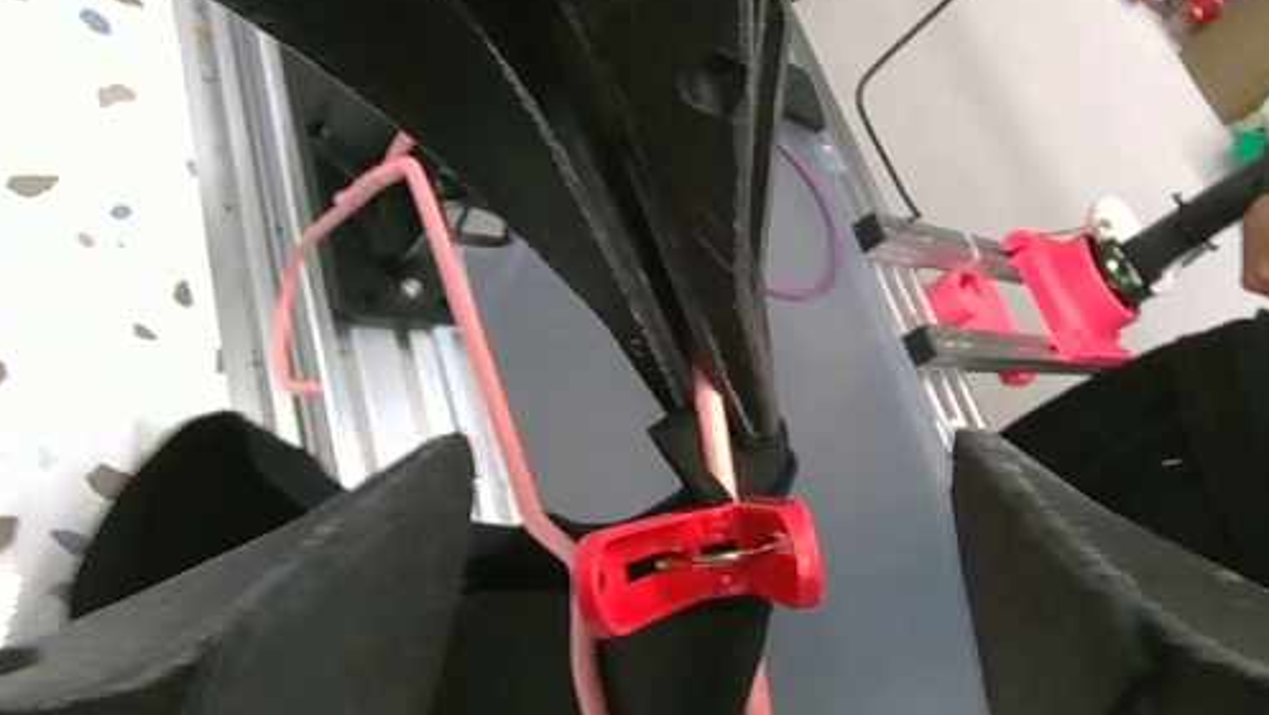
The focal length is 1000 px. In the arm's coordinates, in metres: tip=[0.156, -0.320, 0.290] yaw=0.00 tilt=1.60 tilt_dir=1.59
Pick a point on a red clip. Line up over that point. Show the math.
Red clip: pixel (642, 573)
Spot straight below the gripper: (674, 466)
Gap right in the picture ≈ -0.007 m
Gap up in the picture ≈ -0.022 m
Picture right, in the arm's axes = (cos(yaw), sin(yaw)) = (cos(0.00), sin(0.00)) = (1.000, 0.000)
Picture up, in the arm's axes = (-sin(yaw), cos(yaw)) = (0.000, 1.000)
Move = gap right · picture right + gap up · picture up = -0.007 · (1.000, 0.000) + (-0.022) · (0.000, 1.000) = (-0.007, -0.022) m
Goal = tip + move = (0.156, -0.320) + (-0.007, -0.022) = (0.149, -0.342) m
Length of the move = √((-0.007)² + (-0.022)²) = 0.023 m
Lined up already (within 0.02 m)? 0.023 ≥ 0.02, so no
